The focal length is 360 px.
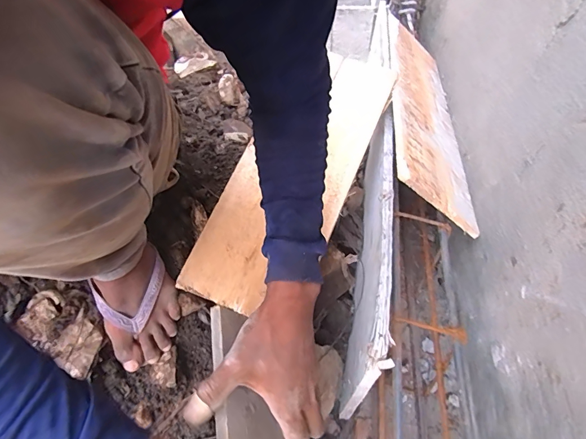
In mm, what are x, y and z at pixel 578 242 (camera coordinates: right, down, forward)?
(253, 21, 322)

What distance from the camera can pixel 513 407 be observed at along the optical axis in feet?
1.325

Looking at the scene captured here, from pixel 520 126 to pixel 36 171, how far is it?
0.500m

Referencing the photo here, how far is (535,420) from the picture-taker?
1.192 ft

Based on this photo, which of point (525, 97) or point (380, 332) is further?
point (525, 97)

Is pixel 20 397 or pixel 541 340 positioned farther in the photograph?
pixel 541 340

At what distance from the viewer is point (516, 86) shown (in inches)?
18.73

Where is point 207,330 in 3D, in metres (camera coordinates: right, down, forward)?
(-0.130, 0.169, 0.550)

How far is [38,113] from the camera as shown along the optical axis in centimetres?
12.4

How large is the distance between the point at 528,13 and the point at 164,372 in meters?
0.688

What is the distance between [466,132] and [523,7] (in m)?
0.209

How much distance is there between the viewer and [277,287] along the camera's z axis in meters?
0.349

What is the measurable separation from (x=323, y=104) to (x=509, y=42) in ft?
1.100

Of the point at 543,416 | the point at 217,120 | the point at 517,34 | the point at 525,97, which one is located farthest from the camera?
the point at 217,120

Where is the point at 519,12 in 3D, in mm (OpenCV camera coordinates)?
(310, -283, 496)

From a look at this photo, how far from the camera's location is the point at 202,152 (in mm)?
640

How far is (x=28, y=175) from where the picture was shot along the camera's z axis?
0.130 m

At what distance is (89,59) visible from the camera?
14.5 centimetres

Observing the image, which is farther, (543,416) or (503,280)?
(503,280)

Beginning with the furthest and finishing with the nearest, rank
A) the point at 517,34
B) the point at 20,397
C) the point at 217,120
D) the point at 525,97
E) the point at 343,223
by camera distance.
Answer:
the point at 217,120, the point at 343,223, the point at 517,34, the point at 525,97, the point at 20,397

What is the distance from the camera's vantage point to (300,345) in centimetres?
34.5

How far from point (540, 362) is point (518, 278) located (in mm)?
93

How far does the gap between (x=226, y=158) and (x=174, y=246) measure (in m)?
0.190
